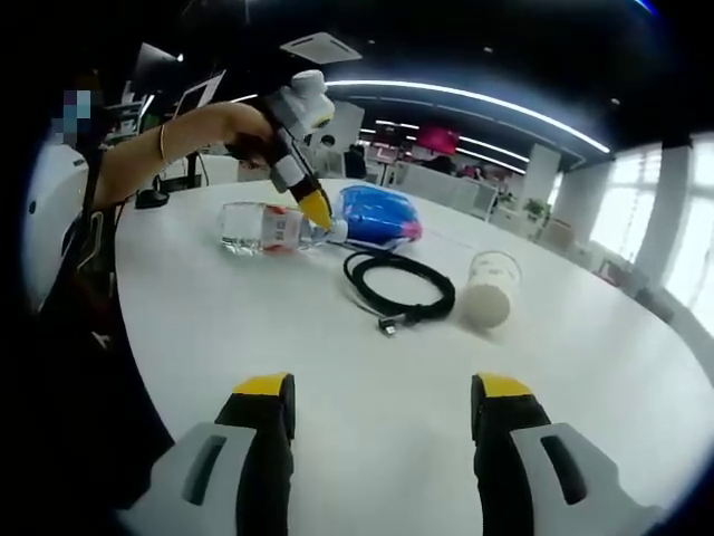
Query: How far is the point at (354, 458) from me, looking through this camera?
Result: 0.104 meters
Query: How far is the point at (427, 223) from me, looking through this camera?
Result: 0.677 meters
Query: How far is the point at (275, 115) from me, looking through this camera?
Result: 0.206 meters
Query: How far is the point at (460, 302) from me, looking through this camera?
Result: 0.300 meters
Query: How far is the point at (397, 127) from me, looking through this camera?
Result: 4.235 meters
